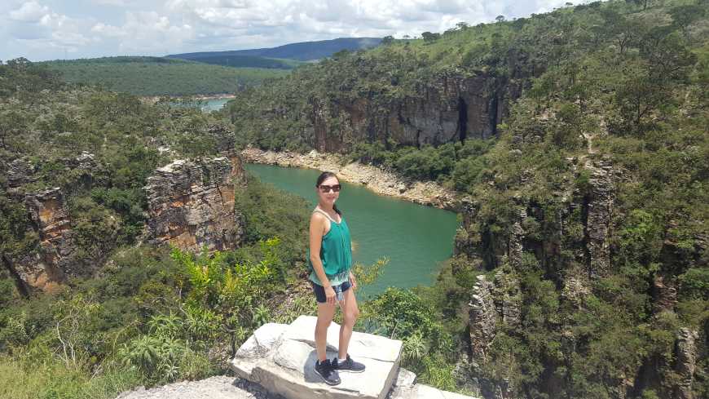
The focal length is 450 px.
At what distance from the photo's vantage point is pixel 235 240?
75.4 ft

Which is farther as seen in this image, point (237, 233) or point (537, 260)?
point (237, 233)

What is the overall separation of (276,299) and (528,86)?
32130 millimetres

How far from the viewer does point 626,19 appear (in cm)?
3775

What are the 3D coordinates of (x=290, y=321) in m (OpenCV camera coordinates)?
(-1.10, 2.09, 7.76)

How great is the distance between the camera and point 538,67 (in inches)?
1578

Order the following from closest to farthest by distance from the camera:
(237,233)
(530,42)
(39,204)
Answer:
(39,204) → (237,233) → (530,42)

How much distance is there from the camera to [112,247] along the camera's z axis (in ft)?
58.9

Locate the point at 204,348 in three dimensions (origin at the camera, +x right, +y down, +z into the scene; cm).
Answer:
(-235, 233, 711)

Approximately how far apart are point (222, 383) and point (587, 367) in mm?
11231

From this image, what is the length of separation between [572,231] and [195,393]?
1394cm

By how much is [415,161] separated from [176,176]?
29493 mm

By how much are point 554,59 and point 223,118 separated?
27.6 meters

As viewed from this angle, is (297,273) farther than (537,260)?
Yes

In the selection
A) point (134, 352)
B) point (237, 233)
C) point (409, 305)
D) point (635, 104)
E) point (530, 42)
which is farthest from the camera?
point (530, 42)

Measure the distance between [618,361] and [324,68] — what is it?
2530 inches

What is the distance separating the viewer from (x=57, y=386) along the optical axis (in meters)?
5.91

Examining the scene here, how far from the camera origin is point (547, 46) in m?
40.7

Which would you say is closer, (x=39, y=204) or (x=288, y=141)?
(x=39, y=204)

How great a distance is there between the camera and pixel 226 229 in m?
22.2

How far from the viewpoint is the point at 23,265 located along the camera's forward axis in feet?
52.7

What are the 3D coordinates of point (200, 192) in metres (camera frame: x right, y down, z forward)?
(-6.98, -0.29, 20.45)

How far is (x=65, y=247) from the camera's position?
1689 centimetres
